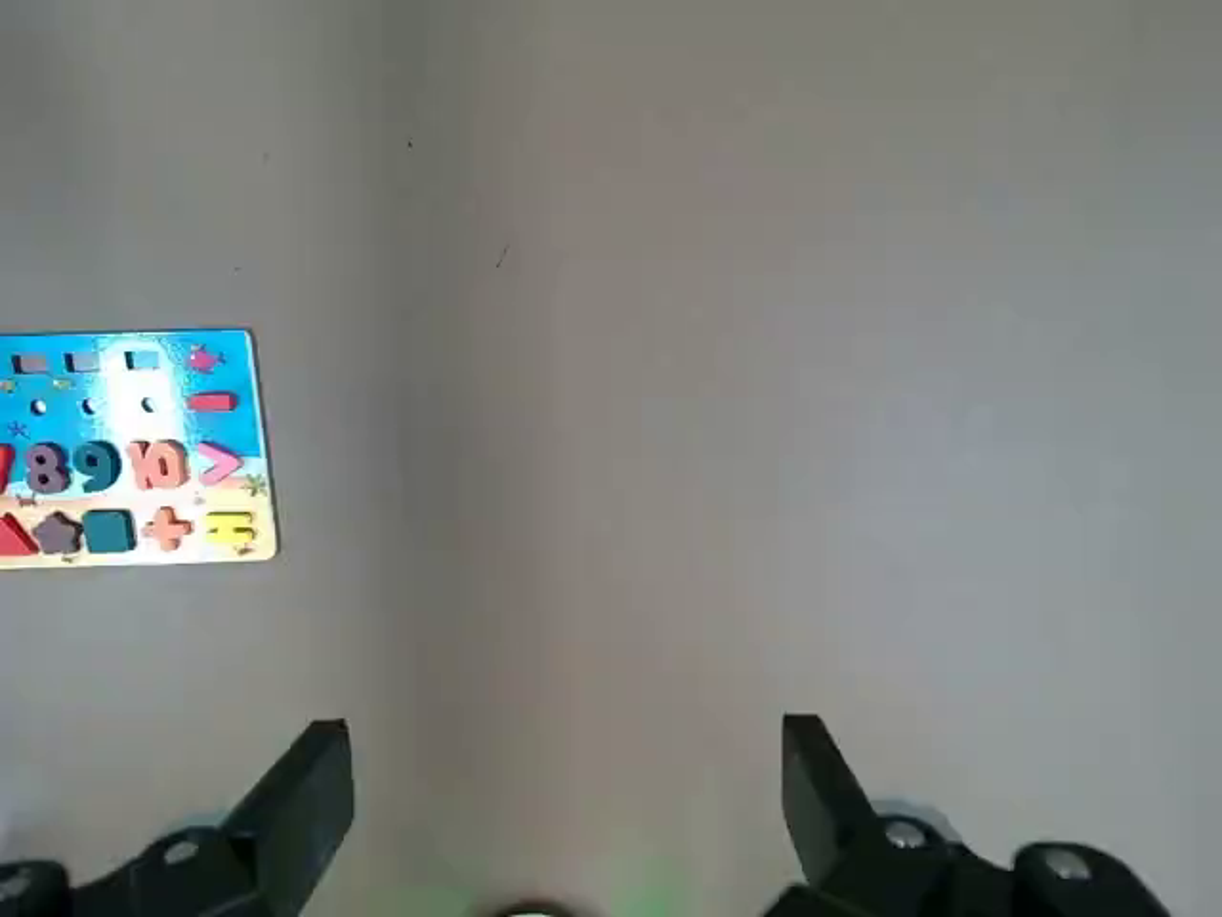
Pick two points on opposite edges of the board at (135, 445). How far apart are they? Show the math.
Physical size ≈ 17.9 cm
Endpoints: (133, 333), (138, 564)
Size in the image = √((138 - 133)² + (564 - 333)²) = 231 px
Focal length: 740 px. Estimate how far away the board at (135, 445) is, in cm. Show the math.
Depth = focal length × physical size / size in the image = 740 × 17.9 / 231 = 57.3 cm
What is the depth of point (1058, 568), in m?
0.587
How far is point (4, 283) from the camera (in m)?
0.536
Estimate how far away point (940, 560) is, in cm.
58.5
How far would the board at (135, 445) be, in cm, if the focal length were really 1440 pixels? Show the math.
Depth = focal length × physical size / size in the image = 1440 × 17.9 / 231 = 111.6 cm
